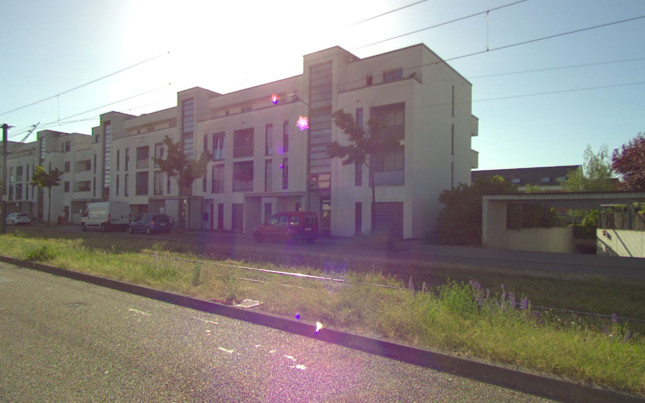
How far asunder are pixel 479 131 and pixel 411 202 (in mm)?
15598

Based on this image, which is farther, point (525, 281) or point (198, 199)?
point (198, 199)

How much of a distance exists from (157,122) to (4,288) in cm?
4061

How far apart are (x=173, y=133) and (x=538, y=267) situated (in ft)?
116

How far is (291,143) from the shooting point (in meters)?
32.4

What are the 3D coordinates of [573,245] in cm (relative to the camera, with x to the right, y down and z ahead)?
(2086, 362, 3752)

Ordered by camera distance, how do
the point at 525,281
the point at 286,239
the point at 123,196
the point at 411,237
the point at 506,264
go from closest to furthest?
the point at 525,281
the point at 506,264
the point at 286,239
the point at 411,237
the point at 123,196

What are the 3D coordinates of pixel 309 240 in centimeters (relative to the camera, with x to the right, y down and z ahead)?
(-71, 199, 2232)

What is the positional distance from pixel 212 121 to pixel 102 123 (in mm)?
20369

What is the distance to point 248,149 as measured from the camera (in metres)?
35.2

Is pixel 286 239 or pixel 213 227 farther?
pixel 213 227

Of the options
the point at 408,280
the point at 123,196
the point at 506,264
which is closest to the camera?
the point at 408,280

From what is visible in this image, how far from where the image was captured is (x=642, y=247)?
24.5 meters

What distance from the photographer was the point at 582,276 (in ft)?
36.2

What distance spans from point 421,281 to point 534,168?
6958cm

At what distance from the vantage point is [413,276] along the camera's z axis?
10.2 metres

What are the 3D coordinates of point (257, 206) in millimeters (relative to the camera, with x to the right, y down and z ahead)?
(-4870, 379, 31416)

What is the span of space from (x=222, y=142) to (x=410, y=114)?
17.9 m

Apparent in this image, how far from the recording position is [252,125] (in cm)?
3475

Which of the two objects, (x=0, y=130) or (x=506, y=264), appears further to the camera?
(x=0, y=130)

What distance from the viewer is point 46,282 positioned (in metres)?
8.11

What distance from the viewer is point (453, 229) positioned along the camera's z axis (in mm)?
23290

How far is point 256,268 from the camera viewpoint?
39.0 feet
